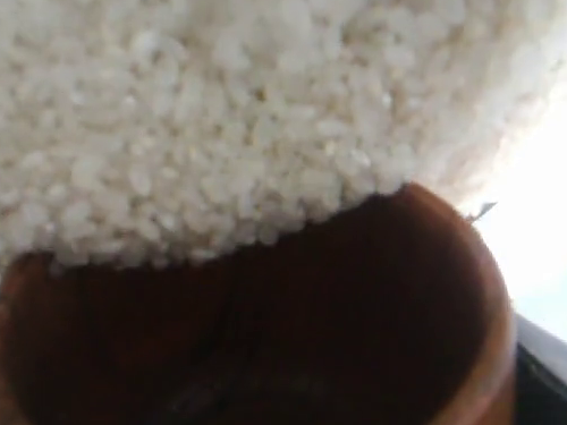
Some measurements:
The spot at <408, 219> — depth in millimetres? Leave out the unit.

102

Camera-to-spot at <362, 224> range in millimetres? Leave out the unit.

106

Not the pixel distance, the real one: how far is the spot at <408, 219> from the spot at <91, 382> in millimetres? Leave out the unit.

63

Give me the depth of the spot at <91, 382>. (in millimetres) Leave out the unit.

99

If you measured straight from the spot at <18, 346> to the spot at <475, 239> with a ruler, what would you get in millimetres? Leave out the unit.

72

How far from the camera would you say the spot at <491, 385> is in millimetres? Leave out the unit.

72

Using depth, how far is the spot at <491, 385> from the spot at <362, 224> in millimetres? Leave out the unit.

41

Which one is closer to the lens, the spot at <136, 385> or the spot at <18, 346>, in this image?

spot at <18, 346>

